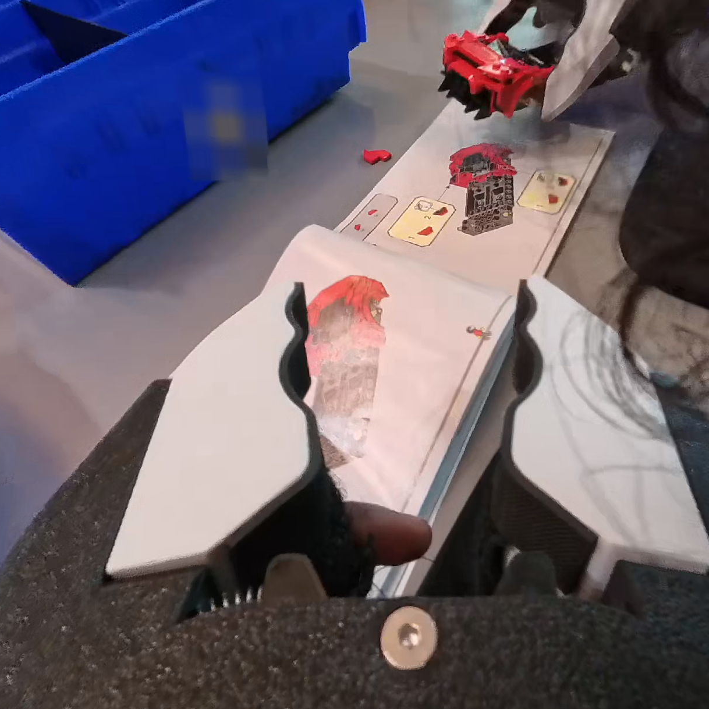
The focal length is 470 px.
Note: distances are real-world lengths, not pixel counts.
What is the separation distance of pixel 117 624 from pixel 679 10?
13.90 inches

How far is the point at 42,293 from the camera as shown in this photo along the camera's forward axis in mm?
296

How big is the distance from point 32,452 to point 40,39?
333mm

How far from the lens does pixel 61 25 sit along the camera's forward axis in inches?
13.52

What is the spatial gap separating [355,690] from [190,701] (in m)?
0.016

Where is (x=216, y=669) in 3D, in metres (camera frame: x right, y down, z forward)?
(-0.013, 0.031, 0.053)

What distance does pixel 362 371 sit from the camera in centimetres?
21.5

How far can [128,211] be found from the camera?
292mm

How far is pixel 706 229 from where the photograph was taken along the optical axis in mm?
219

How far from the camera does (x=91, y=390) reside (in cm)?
25.1

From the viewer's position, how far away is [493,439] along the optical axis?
0.200 meters

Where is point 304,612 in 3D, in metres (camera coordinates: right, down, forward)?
(-0.005, 0.028, 0.056)

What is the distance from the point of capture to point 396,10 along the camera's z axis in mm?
466

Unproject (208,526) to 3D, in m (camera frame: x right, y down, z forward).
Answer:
(-0.019, 0.023, 0.071)

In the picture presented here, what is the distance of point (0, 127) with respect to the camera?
0.722 ft
